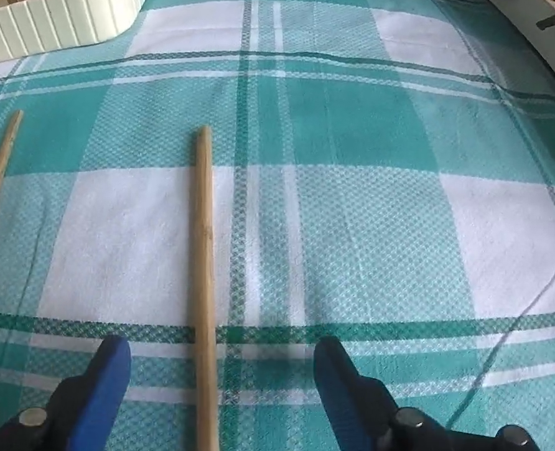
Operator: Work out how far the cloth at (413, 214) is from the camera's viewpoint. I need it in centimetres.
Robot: 16.6
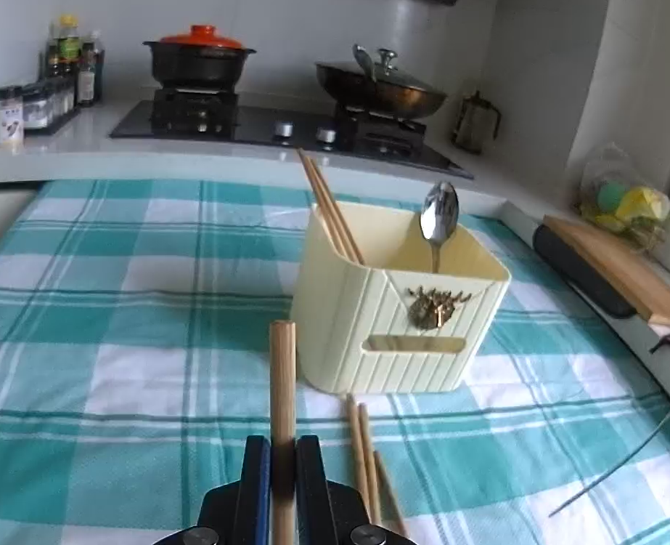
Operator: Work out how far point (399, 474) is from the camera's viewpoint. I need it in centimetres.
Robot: 31.2
